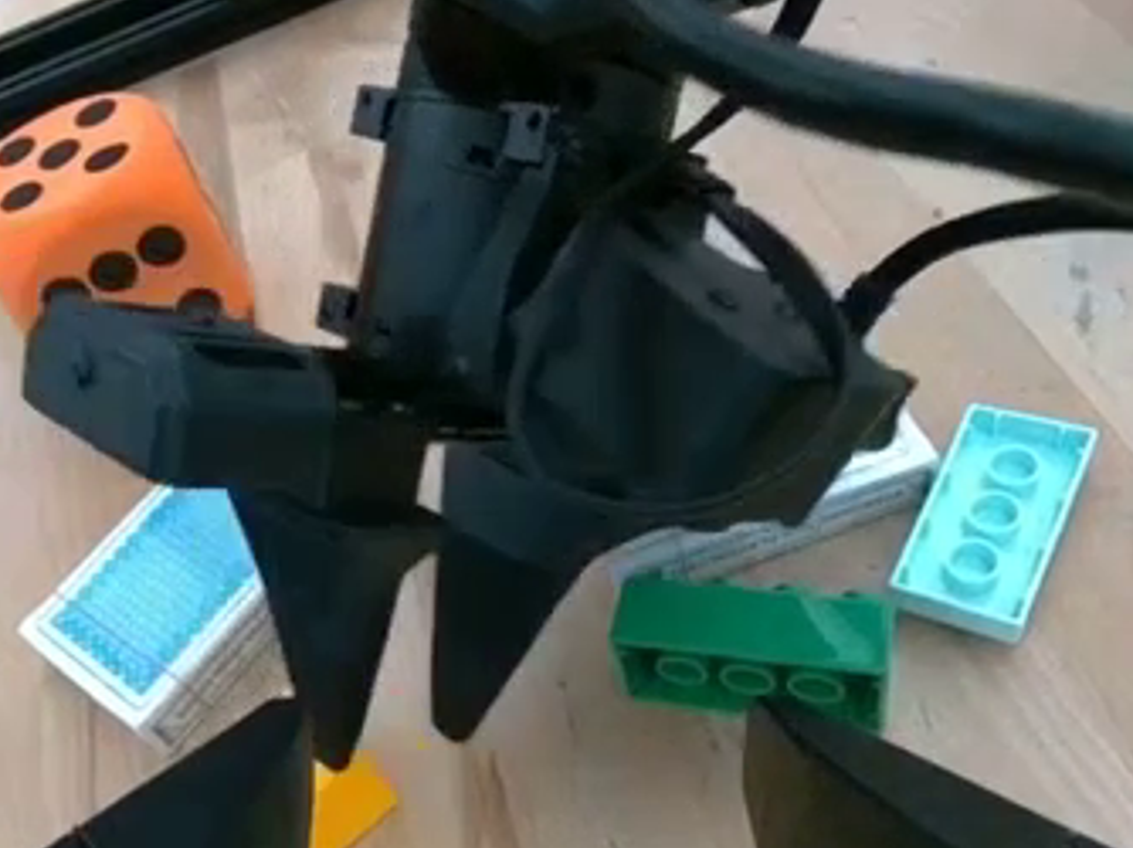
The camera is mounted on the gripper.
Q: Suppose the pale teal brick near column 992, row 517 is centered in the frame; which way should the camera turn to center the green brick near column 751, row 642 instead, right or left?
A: left
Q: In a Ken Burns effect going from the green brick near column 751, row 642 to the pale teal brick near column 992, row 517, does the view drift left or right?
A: right
